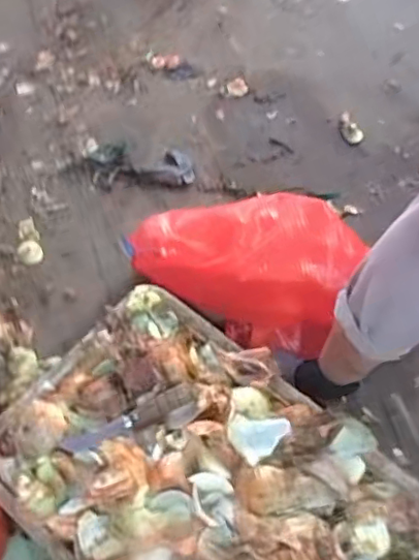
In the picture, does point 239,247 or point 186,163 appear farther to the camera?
point 186,163

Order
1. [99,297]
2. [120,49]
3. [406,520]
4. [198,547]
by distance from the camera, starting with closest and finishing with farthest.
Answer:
[198,547] → [406,520] → [99,297] → [120,49]

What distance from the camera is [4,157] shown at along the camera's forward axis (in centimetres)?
131.0

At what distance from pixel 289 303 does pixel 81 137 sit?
2.066 ft

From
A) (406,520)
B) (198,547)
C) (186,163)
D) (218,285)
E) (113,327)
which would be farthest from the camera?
(186,163)

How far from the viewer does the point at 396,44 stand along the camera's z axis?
5.396ft

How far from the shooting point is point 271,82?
1532mm

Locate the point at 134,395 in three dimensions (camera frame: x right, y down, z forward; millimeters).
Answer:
(-97, 149, 794)

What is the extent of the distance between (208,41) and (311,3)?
0.362m

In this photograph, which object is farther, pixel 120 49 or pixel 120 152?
pixel 120 49

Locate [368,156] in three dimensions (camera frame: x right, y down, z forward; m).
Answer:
(0.371, -0.288, 1.414)

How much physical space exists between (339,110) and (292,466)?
39.51 inches

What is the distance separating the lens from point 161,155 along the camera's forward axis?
135.6 centimetres

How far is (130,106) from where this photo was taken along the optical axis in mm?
1427

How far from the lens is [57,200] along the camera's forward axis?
50.18 inches

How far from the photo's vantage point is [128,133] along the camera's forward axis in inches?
54.62

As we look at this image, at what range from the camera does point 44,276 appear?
47.01 inches

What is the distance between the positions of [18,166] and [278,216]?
1.922ft

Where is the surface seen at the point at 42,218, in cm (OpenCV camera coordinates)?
(-34.3, -12.7, 124.8)

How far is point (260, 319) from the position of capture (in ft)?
3.627

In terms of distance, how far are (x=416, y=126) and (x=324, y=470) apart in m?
1.075

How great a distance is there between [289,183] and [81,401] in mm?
744
